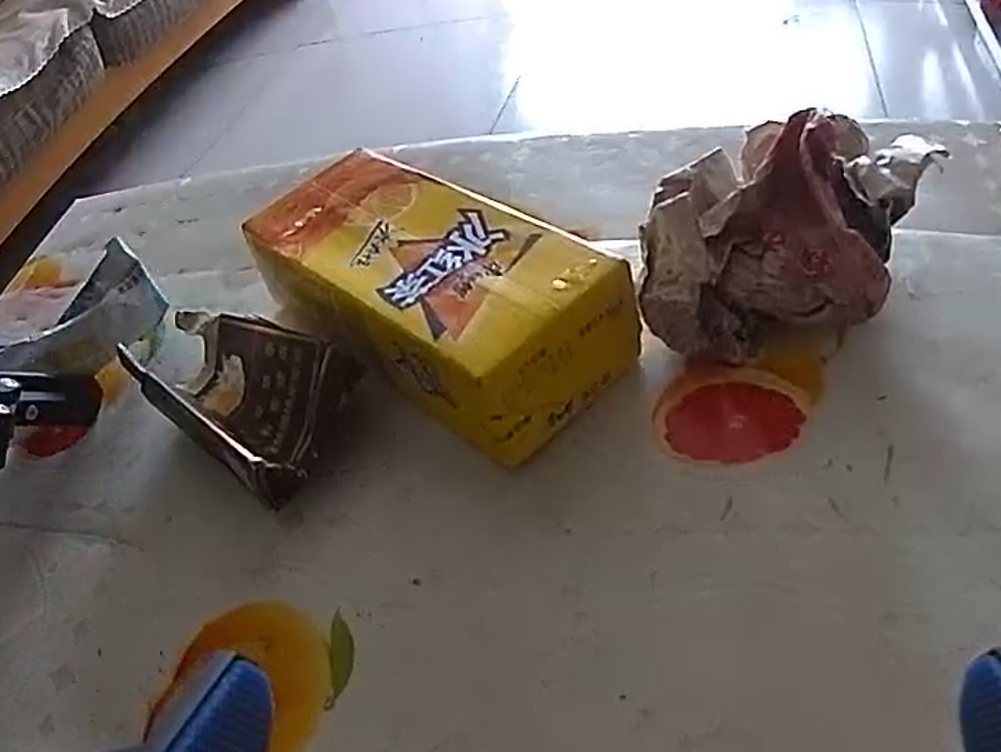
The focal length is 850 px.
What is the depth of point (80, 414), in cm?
25.9
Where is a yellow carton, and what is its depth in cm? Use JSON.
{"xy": [446, 305], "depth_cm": 21.7}
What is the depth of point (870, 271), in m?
0.22
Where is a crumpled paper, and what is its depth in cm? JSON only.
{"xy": [770, 250], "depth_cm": 22.7}
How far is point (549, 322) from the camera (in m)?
0.21
